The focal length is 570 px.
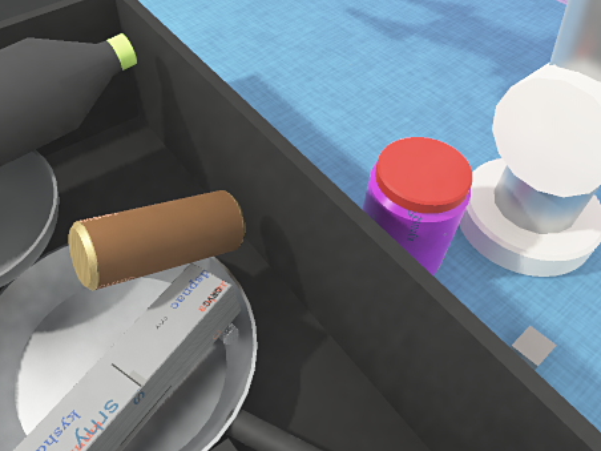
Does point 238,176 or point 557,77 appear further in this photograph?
point 238,176

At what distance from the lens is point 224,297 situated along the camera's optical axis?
441 mm

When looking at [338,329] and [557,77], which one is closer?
[557,77]

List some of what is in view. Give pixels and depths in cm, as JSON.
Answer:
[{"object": "jar", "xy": [419, 196], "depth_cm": 48.1}, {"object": "can", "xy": [154, 238], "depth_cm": 41.9}, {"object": "block", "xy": [532, 347], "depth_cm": 52.3}]

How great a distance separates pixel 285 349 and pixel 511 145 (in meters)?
0.269

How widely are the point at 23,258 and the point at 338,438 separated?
11.81 inches

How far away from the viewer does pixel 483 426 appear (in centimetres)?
39.0

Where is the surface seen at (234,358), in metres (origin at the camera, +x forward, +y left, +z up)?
(0.491, 0.058, -0.116)

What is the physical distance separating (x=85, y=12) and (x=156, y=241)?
29.6 centimetres

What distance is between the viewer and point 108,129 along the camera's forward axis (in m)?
0.684

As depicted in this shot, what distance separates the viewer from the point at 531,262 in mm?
571

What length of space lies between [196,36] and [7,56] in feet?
1.300

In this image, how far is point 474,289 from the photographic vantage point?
577 mm

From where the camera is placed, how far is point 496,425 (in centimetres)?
37.6

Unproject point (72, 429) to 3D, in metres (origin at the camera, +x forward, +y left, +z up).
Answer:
(0.378, 0.157, -0.140)

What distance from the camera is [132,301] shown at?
0.533 m

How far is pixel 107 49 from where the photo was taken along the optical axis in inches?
19.98
